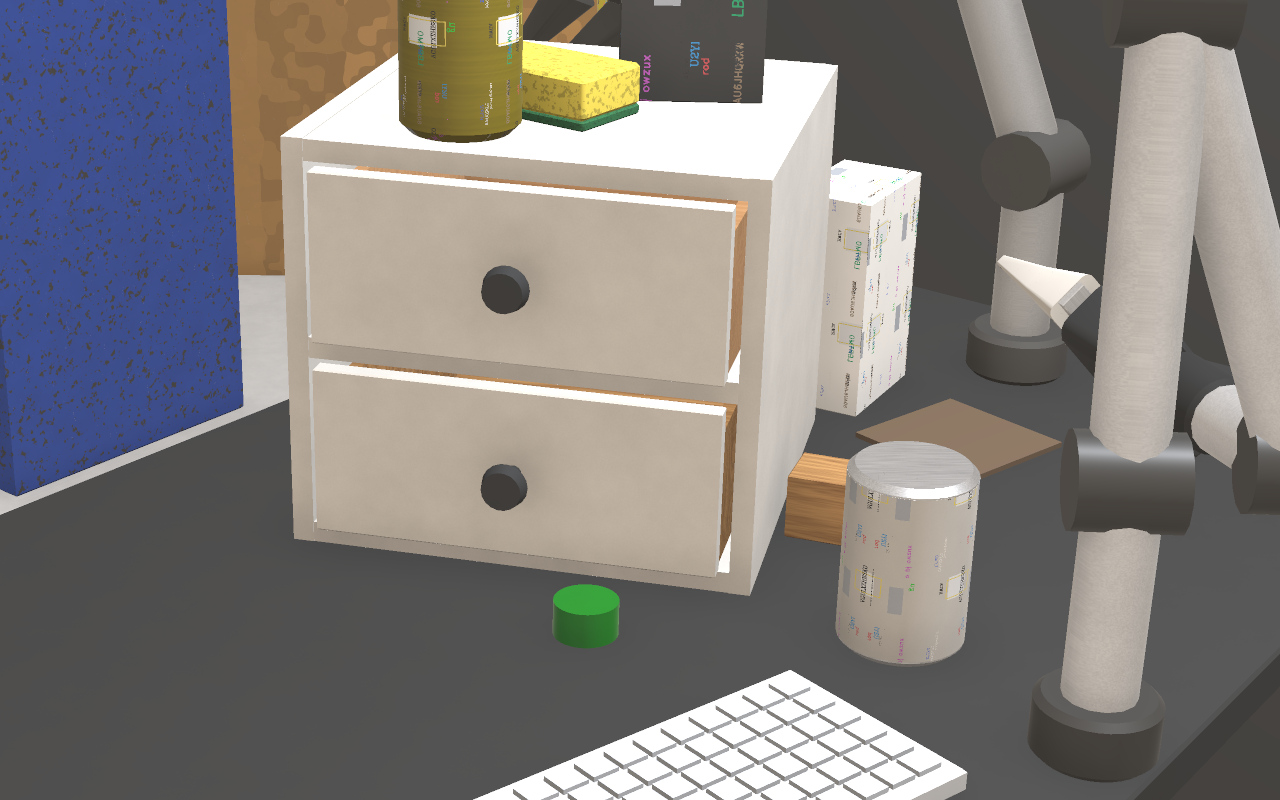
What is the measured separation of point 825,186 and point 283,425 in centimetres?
41.0

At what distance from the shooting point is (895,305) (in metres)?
1.585

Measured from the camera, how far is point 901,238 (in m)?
1.567

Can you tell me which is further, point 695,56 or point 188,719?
point 695,56

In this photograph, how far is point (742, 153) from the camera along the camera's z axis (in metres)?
1.249

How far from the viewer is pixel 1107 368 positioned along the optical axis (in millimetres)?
1059

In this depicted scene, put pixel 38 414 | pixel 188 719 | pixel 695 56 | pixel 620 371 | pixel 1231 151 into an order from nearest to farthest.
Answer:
pixel 1231 151, pixel 188 719, pixel 620 371, pixel 695 56, pixel 38 414

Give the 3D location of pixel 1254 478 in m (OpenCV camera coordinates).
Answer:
(0.316, 0.040, 1.118)

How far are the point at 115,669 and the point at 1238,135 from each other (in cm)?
65.5

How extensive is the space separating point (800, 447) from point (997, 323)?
0.237 metres

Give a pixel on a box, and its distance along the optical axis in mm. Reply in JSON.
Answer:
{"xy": [866, 284], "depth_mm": 1521}

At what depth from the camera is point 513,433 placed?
1.277 metres

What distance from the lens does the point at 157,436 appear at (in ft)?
11.929

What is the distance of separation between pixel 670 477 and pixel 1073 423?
16.38 inches

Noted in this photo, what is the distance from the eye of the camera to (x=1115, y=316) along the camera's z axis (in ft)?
3.445

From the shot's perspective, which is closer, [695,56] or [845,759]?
[845,759]

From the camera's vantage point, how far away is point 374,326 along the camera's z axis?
1.271 meters

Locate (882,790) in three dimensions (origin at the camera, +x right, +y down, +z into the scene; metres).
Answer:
(0.120, 0.193, 1.072)

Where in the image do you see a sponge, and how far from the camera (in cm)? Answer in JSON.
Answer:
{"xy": [576, 87], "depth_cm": 127.2}
